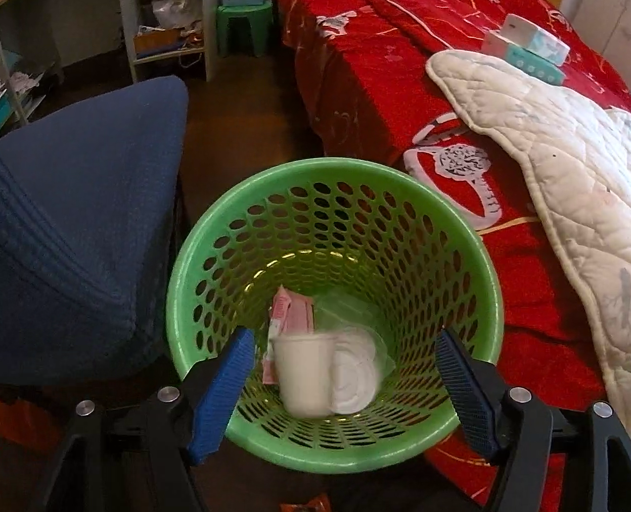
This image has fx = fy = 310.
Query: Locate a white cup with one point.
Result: (x=304, y=373)
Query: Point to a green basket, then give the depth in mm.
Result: (x=337, y=167), 290 mm
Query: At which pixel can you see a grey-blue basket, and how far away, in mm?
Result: I can't answer that: there isn't a grey-blue basket in the photo.
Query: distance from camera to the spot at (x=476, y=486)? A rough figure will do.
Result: The camera is 177 mm from the spot at (x=476, y=486).
